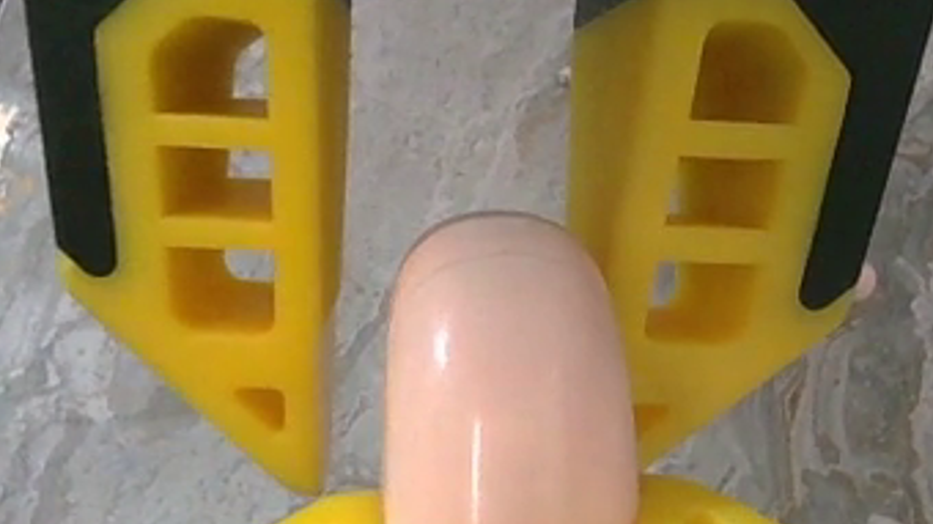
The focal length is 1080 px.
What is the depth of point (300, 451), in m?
0.112
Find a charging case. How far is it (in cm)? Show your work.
Pixel: (500, 366)
Edge pixels: (382, 496), (638, 496)
Span in pixels = 638 − 382 = 256 px
Physical span ≈ 1.9 cm
Depth = focal length × physical span ÷ span in pixels = 1080 × 1.9 ÷ 256 = 8.0 cm
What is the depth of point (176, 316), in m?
0.105
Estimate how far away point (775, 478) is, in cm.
32.0
